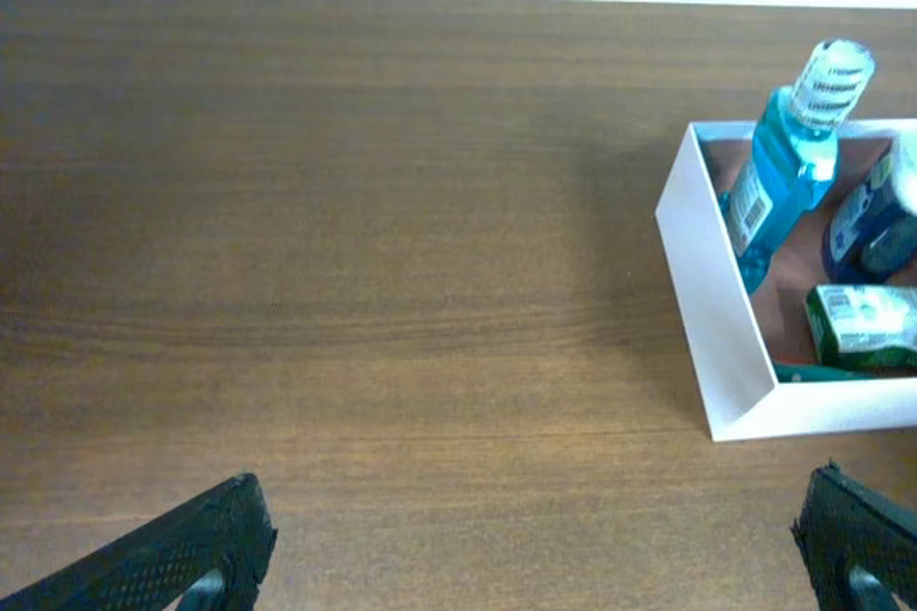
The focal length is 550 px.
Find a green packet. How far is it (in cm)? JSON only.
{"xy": [880, 325], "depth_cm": 37.0}
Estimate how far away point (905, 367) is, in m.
0.382
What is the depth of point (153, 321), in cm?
37.1
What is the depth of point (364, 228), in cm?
42.3
